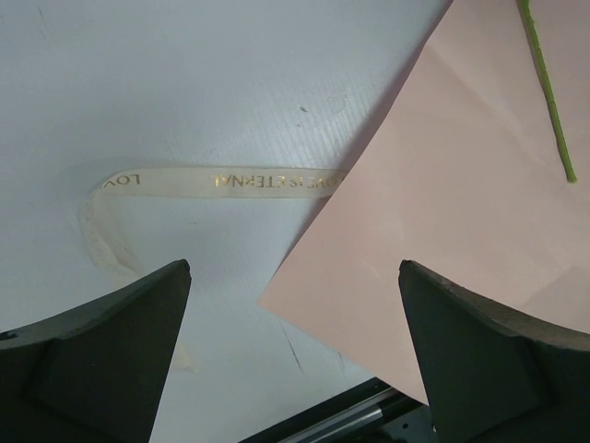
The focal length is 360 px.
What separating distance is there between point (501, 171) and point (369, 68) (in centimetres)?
16.2

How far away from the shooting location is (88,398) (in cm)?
7.8

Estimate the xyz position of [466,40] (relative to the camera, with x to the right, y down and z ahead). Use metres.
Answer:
(0.143, -0.158, 0.302)

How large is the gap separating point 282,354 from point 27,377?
292mm

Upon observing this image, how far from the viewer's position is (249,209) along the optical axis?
0.297m

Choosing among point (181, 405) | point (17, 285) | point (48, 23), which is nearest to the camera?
point (48, 23)

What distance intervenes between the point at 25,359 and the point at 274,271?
0.256 meters

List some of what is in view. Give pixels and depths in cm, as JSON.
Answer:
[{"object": "cream ribbon", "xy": [230, 180], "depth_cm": 28.9}]

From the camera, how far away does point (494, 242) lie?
14.01 inches

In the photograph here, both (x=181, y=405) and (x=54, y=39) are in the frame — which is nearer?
(x=54, y=39)

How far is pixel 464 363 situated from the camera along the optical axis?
0.302ft

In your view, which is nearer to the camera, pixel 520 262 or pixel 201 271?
pixel 201 271

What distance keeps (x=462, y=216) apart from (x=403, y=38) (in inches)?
6.57

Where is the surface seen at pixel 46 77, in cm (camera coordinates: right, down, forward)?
(-17.3, -10.4, 24.7)

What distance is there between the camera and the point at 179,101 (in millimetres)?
268

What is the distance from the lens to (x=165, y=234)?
11.33 inches

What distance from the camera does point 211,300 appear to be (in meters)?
0.308

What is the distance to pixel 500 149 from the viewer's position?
334mm
